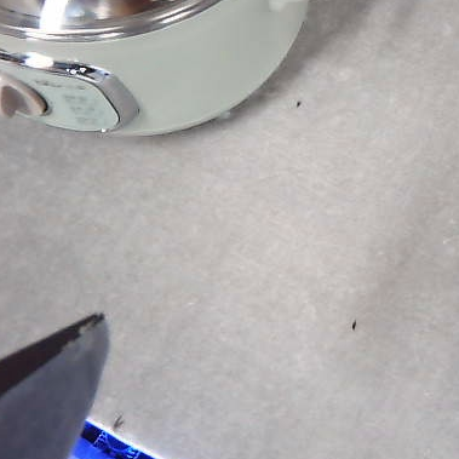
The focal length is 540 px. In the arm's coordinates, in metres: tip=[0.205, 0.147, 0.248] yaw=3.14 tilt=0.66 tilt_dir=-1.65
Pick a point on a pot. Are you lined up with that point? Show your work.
Pot: pixel (189, 68)
Where the gripper would land if lowered vertically: (282, 363)
Gap right in the picture ≈ -0.058 m
Gap up in the picture ≈ 0.159 m
Picture right, in the arm's axes = (cos(yaw), sin(yaw)) = (cos(3.14), sin(3.14)) = (-1.000, 0.002)
Picture up, in the arm's axes = (-sin(yaw), cos(yaw)) = (-0.002, -1.000)
Move = gap right × picture right + gap up × picture up = -0.058 × (-1.000, 0.002) + 0.159 × (-0.002, -1.000) = (0.058, -0.159) m
Target = tip + move = (0.205, 0.147) + (0.058, -0.159) = (0.263, -0.012) m
Distance to move = √(0.058² + (-0.159)²) = 0.169 m
Lined up (within 0.02 m)? 0.169 ≥ 0.02, so no
